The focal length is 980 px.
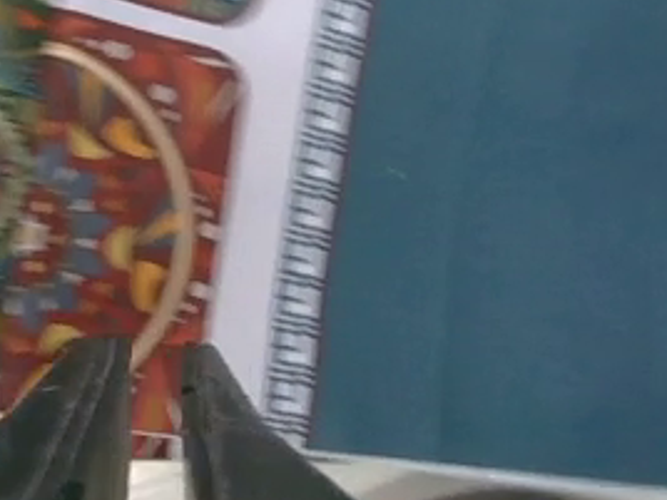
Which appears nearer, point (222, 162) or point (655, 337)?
point (222, 162)

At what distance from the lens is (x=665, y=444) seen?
316 mm

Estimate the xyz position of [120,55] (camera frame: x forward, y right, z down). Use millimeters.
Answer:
(236, -53, -48)

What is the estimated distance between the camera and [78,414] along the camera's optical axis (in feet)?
0.345

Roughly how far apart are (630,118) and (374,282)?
0.091 meters

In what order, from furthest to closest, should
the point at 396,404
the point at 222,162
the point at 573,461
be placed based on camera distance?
the point at 573,461, the point at 396,404, the point at 222,162

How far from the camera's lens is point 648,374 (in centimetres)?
31.2

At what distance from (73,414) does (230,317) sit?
0.521 ft

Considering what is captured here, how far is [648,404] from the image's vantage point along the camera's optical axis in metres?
0.313

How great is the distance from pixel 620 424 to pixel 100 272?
0.167m

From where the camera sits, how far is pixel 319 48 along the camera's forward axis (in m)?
0.264

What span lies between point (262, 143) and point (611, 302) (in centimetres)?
11.9

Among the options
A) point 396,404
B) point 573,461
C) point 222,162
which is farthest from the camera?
point 573,461

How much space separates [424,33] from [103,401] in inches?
7.23

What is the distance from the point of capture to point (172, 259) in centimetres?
25.2

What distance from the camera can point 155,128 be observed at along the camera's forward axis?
24.5 cm

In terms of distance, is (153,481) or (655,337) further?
(655,337)

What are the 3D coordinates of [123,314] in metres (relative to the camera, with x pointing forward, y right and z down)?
(0.246, -0.054, 0.017)

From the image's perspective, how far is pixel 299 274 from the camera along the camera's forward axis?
27.2cm

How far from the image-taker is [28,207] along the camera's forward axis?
0.748 feet

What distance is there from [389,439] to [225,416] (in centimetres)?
18.2

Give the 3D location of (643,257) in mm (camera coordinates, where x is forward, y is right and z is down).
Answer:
(307, 91, 2)

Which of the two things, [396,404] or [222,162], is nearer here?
[222,162]
